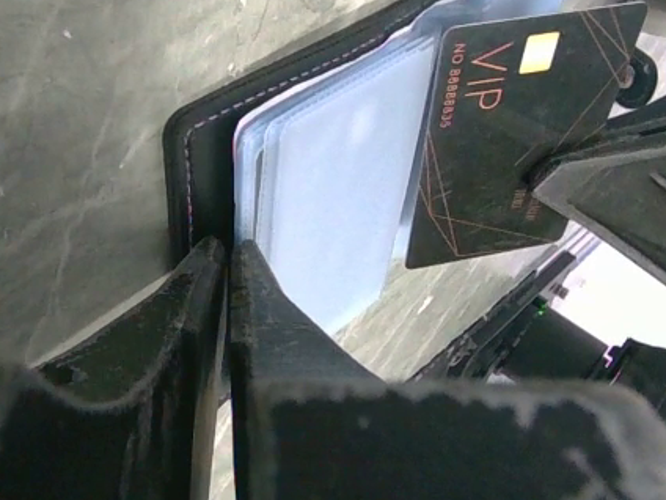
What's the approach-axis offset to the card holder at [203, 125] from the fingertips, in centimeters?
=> 0.5
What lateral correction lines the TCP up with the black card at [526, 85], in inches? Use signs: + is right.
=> +3.0
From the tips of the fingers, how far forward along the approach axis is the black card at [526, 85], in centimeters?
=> 4.8
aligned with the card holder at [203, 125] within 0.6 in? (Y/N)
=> N.
